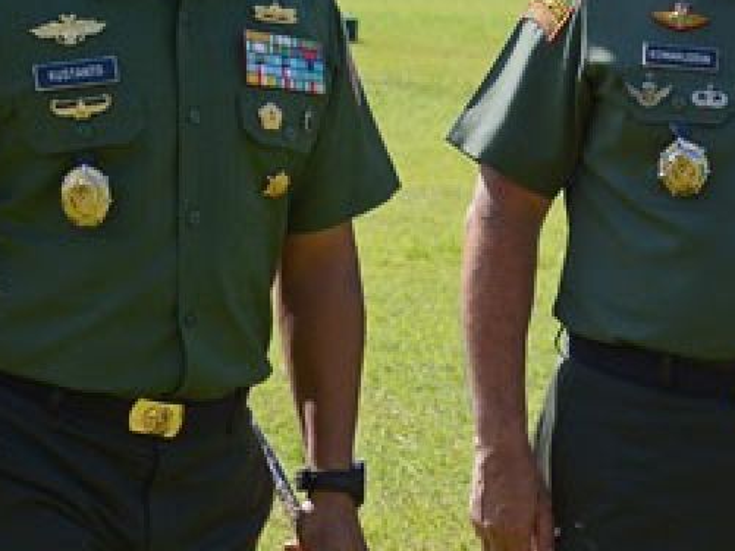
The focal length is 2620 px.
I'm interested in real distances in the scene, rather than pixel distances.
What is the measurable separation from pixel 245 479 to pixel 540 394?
5.83 meters

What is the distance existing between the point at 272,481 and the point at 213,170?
0.50m

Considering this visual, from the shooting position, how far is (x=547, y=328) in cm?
1129

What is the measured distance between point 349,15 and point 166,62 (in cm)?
2558

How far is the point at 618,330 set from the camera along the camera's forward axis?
13.4 feet

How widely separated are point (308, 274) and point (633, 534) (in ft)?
2.10

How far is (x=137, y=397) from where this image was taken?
3.74 metres

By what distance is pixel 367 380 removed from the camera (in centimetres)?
990

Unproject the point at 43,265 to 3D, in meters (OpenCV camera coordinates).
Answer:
(-0.46, -0.01, 3.72)

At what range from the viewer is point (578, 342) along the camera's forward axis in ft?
13.8

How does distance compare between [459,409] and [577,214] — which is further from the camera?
[459,409]

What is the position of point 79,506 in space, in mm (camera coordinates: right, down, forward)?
(-403, 324, 3705)

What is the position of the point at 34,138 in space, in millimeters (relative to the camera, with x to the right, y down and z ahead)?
(-467, -193, 3701)

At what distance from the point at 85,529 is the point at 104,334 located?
27 cm

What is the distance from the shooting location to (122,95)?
3.73 meters

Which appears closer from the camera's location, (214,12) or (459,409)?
(214,12)

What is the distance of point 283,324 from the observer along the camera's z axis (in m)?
4.10

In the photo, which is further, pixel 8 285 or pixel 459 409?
pixel 459 409

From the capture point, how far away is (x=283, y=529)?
7.79 m

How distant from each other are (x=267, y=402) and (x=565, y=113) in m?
5.44

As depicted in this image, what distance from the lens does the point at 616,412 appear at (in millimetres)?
4083
